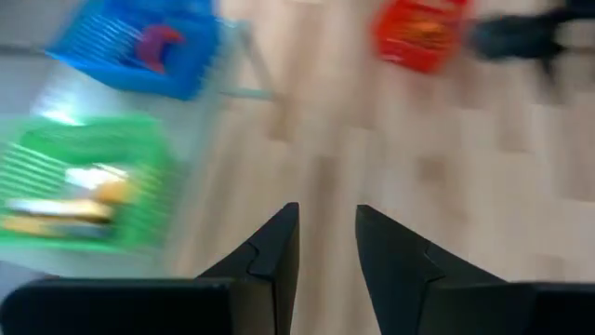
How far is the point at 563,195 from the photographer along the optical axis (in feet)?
1.155

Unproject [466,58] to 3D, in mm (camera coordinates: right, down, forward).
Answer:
(254, -171, 454)

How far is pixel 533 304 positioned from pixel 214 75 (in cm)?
56.4

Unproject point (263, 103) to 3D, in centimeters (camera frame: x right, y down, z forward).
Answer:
(-5.8, -10.9, 49.1)

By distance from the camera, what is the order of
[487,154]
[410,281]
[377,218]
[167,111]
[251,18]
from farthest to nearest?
[251,18], [167,111], [487,154], [377,218], [410,281]

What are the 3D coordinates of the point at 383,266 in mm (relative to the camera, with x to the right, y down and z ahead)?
(22, 25, 79)

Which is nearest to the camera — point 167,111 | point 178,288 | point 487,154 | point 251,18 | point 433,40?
point 178,288

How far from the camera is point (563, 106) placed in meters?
0.395

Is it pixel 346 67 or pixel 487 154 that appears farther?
pixel 346 67

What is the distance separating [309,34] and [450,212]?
37.6cm

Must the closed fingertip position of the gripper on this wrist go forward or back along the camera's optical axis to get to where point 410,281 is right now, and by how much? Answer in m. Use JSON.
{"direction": "back", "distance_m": 0.045}

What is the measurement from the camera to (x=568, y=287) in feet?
0.116

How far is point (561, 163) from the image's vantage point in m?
0.367

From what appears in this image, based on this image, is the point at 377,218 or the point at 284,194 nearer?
the point at 377,218

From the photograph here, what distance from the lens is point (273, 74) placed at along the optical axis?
0.512 m

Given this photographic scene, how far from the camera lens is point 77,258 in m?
0.442

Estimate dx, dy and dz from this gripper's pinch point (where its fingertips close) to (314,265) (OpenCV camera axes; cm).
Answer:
(0.9, 9.9, 26.6)

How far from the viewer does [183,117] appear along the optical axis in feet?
1.681

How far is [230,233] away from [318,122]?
0.206 metres

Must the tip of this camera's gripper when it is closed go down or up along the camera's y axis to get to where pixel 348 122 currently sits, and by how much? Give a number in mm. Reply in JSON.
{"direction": "up", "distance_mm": 91}

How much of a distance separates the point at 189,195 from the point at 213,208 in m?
0.047

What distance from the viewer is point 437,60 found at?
0.438 m

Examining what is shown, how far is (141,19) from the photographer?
1.710 feet

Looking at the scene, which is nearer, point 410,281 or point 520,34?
point 410,281

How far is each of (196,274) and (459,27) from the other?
53.9 centimetres

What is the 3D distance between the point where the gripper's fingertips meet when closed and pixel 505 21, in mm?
274

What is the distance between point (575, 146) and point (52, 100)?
0.871 meters
